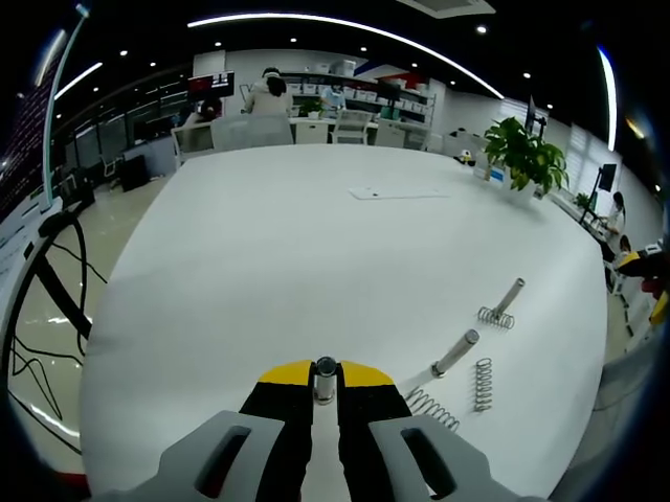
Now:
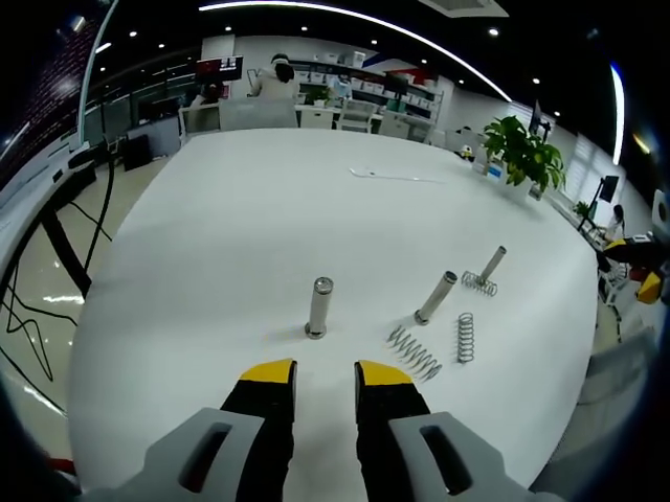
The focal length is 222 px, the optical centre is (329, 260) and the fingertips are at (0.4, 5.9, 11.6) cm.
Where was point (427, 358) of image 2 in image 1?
[444, 415]
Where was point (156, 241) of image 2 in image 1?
[151, 289]
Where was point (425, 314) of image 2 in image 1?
[443, 367]
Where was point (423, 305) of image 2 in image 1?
[441, 360]
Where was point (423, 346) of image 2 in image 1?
[440, 404]
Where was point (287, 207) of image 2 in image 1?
[285, 245]
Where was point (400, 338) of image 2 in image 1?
[416, 398]
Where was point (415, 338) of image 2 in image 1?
[431, 397]
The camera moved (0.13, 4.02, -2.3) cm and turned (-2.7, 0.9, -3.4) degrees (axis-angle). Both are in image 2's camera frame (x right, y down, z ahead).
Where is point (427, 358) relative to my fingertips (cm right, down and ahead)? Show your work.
Match in image 1: (444, 415)
Lens distortion: too large to triangulate
Depth ≈ 16.0 cm
Right of the camera ≈ 8.2 cm
Down from the camera ≈ 8.2 cm
From the fingertips = (right, down, depth) - fingertips = (8.2, 8.2, 16.0) - (0.4, 5.9, 11.6) = (7.8, 2.3, 4.4) cm
Would closing now pinch that exact spot? no
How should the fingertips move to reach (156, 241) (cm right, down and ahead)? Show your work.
Match in image 1: (151, 289)
Lens distortion: too large to triangulate
Depth ≈ 22.1 cm
Right of the camera ≈ -22.3 cm
Down from the camera ≈ -2.6 cm
From the fingertips = (right, down, depth) - fingertips = (-22.3, -2.6, 22.1) - (0.4, 5.9, 11.6) = (-22.7, -8.5, 10.5) cm
Would closing now pinch that exact spot? no
